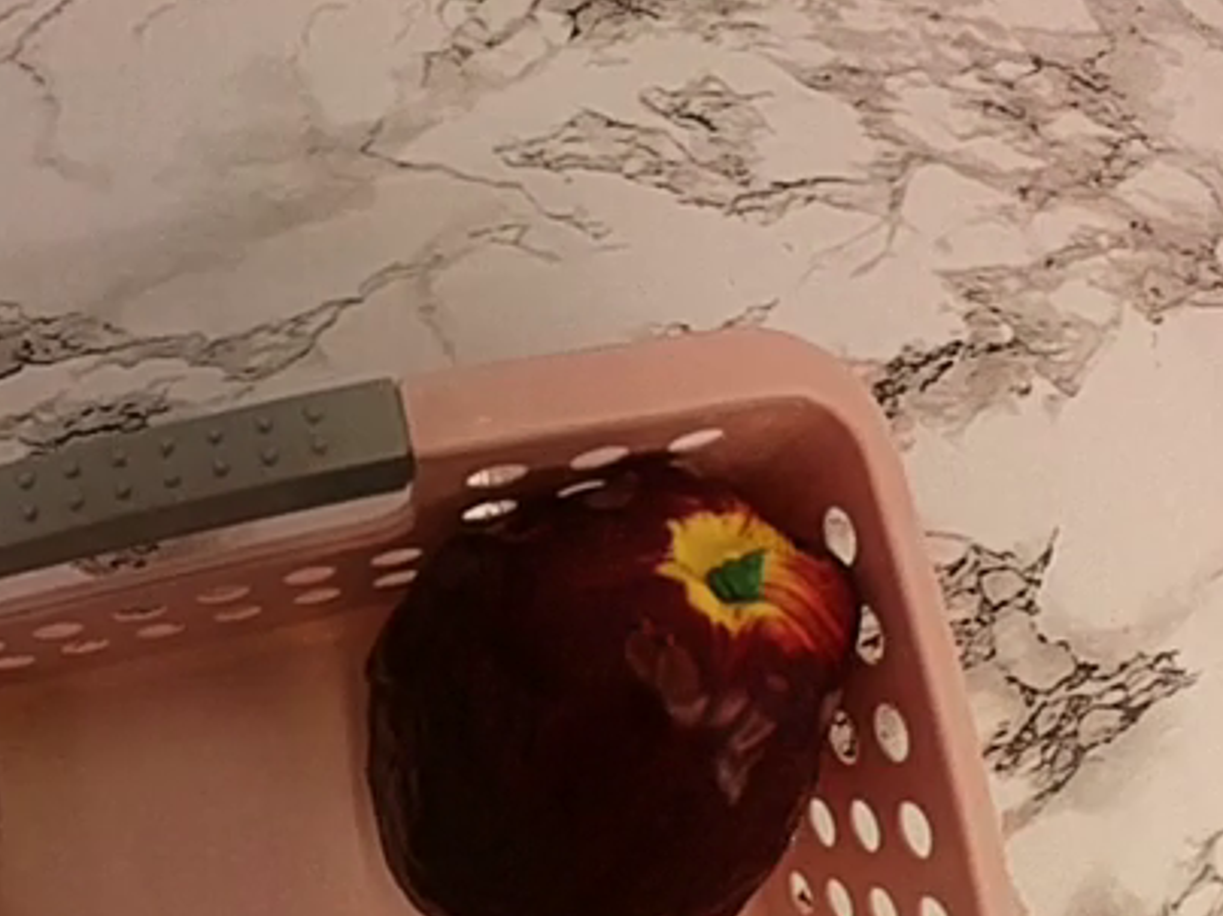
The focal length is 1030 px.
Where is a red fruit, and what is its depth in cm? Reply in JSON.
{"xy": [611, 668], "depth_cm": 12.3}
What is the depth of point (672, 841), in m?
0.13
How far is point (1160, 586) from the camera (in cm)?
22.8
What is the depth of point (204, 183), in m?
0.22
